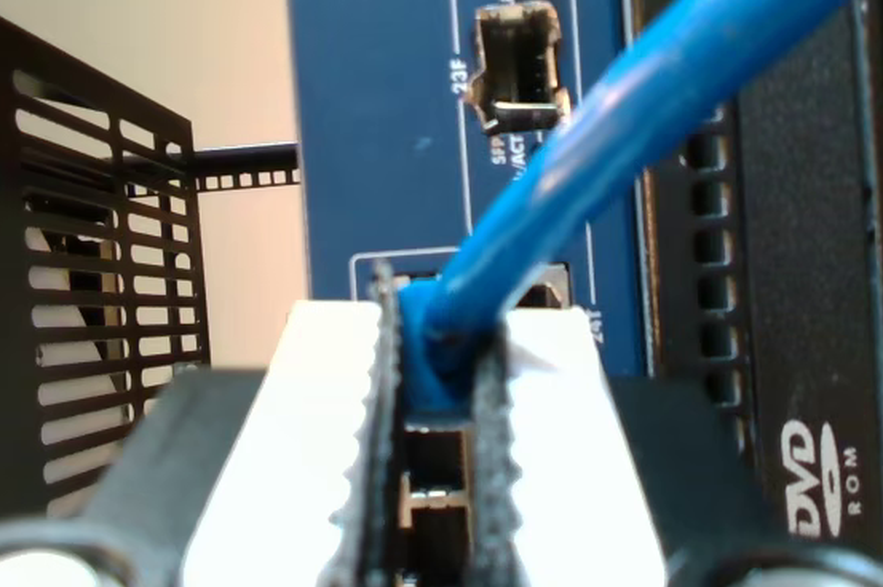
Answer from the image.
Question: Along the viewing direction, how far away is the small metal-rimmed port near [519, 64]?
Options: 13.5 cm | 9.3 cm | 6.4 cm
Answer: 13.5 cm

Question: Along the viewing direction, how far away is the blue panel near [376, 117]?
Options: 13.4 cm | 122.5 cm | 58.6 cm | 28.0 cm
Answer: 13.4 cm

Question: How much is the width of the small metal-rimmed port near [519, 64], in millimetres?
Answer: 12 mm

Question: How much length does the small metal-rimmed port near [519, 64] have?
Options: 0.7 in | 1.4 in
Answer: 0.7 in

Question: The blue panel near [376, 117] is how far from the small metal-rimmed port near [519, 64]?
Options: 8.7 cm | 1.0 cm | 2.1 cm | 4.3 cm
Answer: 2.1 cm

